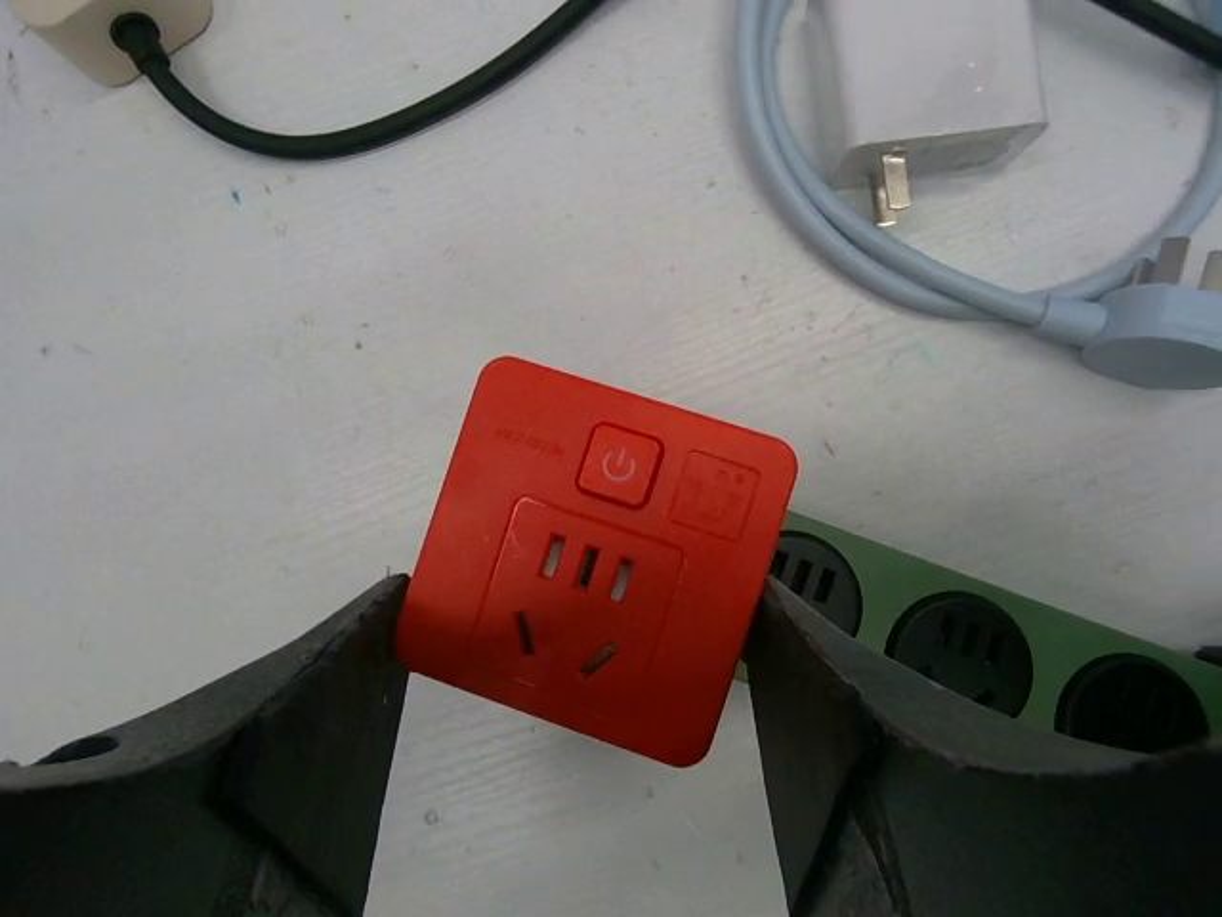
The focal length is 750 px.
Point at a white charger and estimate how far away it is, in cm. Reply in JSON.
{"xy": [930, 90], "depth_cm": 19.7}
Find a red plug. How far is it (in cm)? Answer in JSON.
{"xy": [587, 583], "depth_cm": 12.5}
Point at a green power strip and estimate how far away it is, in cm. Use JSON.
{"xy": [1054, 669], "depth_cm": 18.3}
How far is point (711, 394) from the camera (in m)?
0.222
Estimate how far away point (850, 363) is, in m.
0.221
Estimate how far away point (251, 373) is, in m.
0.229
